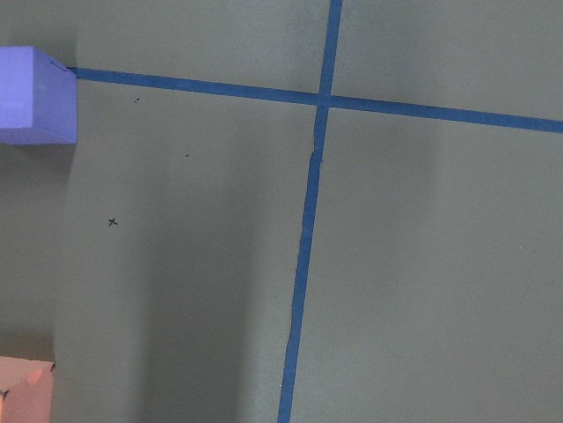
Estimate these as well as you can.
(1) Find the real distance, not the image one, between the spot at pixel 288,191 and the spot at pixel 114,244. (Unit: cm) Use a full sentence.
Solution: From the spot at pixel 288,191 to the spot at pixel 114,244 it is 15.5 cm.
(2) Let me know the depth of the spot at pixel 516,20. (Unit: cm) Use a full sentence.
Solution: The camera sees the spot at pixel 516,20 at a depth of 34.5 cm.
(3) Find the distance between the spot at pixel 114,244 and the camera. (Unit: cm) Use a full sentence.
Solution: From the lens, the spot at pixel 114,244 is about 34.7 cm away.
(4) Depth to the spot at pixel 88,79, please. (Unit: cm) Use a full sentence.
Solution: The distance between the lens and the spot at pixel 88,79 is 35.2 cm.
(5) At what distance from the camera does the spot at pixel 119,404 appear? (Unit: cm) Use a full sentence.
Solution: The image puts the spot at pixel 119,404 at a depth of 34.4 cm.
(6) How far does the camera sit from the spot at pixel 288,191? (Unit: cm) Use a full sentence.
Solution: Seen from the camera, the spot at pixel 288,191 lies at a depth of 34.5 cm.
